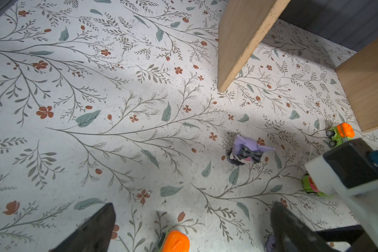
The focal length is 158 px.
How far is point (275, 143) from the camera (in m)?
0.295
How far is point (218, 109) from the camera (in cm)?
29.2
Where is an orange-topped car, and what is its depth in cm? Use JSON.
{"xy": [174, 246], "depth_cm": 15.7}
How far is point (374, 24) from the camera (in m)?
0.536
